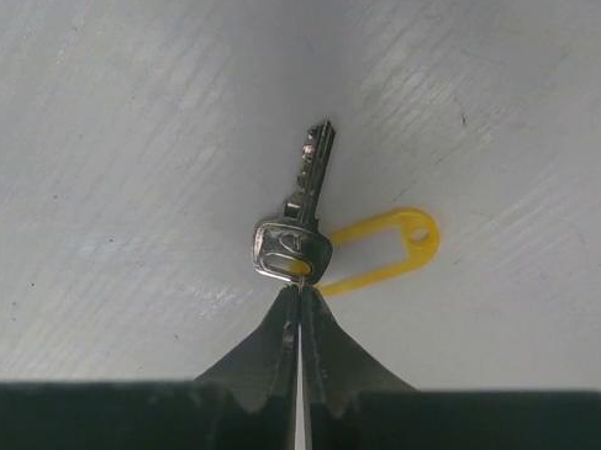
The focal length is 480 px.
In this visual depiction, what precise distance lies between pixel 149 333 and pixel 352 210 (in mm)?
87

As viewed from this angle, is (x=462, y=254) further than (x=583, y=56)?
Yes

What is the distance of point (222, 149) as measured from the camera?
0.136 meters

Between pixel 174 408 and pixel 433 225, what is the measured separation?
0.128 metres

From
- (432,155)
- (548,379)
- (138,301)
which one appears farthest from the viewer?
(548,379)

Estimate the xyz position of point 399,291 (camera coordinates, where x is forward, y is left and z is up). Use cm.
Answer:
(16.5, -3.4, -2.3)

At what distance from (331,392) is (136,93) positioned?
0.095 metres

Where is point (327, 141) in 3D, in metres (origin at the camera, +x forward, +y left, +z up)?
(0.134, -0.007, 0.023)

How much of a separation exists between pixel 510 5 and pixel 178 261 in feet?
0.388

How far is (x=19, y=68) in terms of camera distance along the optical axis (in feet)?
0.404

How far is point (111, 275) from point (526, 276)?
0.139m

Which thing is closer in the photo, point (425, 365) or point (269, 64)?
point (269, 64)

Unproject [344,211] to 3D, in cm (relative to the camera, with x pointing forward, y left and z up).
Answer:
(14.7, -1.4, 0.4)

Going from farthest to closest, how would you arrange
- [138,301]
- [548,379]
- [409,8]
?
[548,379]
[138,301]
[409,8]

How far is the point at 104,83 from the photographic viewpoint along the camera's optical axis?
0.412 feet

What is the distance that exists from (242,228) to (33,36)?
7.4 centimetres

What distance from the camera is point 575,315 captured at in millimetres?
172

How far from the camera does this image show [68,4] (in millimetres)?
115

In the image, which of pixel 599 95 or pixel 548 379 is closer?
pixel 599 95

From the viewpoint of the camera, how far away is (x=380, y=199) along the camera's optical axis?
14.5cm

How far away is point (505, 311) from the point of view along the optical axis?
170 millimetres

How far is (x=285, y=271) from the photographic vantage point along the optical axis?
0.503 feet

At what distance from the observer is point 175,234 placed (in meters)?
0.151
